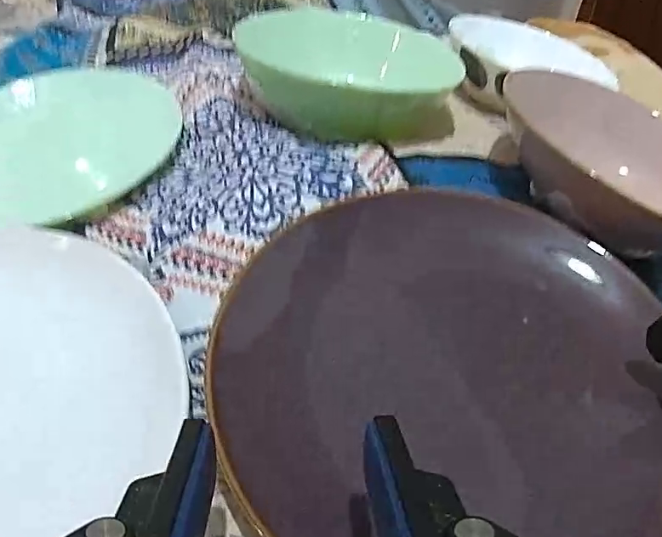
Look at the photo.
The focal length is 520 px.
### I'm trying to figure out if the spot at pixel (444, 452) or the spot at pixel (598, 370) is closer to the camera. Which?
spot at pixel (444, 452)

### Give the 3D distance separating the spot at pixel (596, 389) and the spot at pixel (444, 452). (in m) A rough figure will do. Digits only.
0.07

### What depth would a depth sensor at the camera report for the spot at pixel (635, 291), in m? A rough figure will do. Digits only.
0.20

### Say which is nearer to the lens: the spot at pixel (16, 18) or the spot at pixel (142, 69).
spot at pixel (142, 69)

